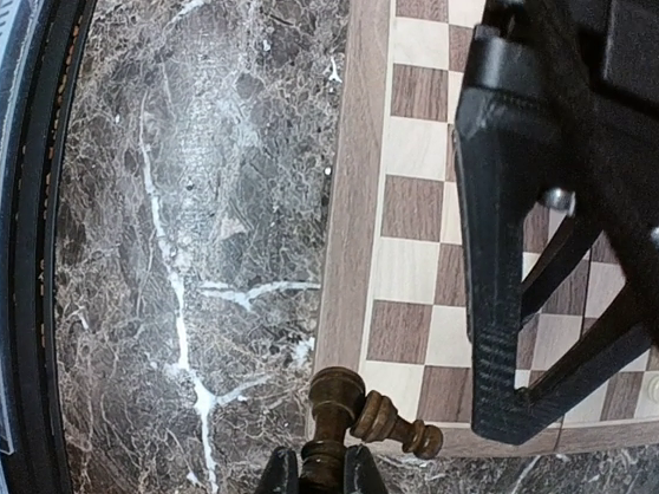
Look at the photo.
Q1. What is the depth value of the point at (403, 264)? Answer in millimeters. Roughly is fine.
A1. 194 mm.

Q2. Does the point at (198, 26) lie farther from the camera than the point at (451, 215)?
A2. Yep.

Q3. Tell me the distance between the point at (644, 382) and the point at (403, 264). Answer in millimeters. Roughly is fine.
A3. 174 mm.

Q4. Calculate the distance from the point at (575, 491) to the point at (406, 339). Answer in millimeters. Roughly is fine.
A4. 185 mm.

Q5. What's the range from the camera to the point at (406, 339)? Answer in millimeters. Roughly is fine.
A5. 193 mm.

Q6. From this vantage point, how far off is the point at (280, 420)? Answer in millimeters. Roughly is fine.
A6. 219 mm.

Q7. Where along the depth axis is the point at (644, 382), counting from the camera? Answer in millimeters. Roughly is fine.
A7. 187 mm.

